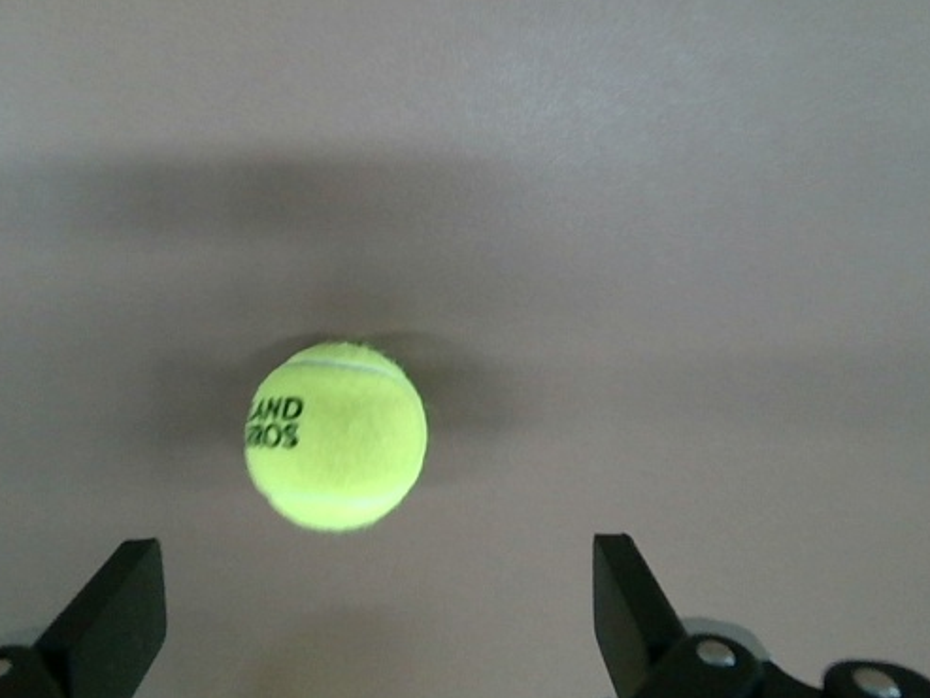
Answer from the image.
Which gripper-frame move puts the fingers right at the tennis ball @ (336, 423)? Reply in plain English. -> 19 mm to the left, 2 mm up and 89 mm forward in the hand's frame.
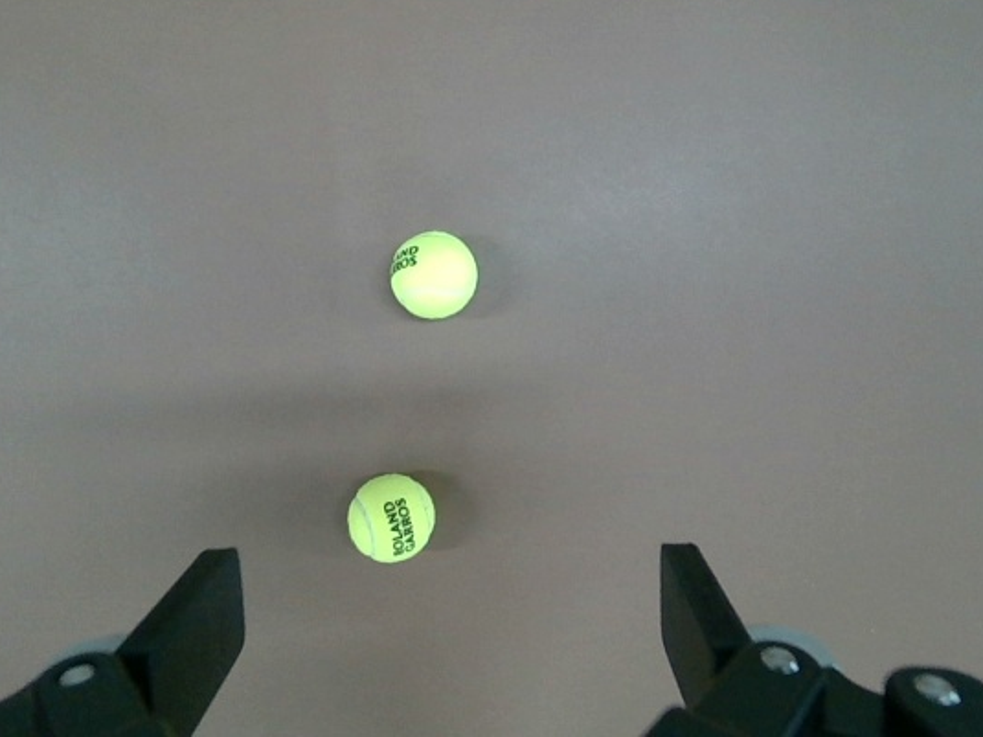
Which gripper-frame move puts the fingers right at the tennis ball @ (434, 269)? Reply in plain English. -> 33 mm to the left, 39 mm up and 374 mm forward in the hand's frame.
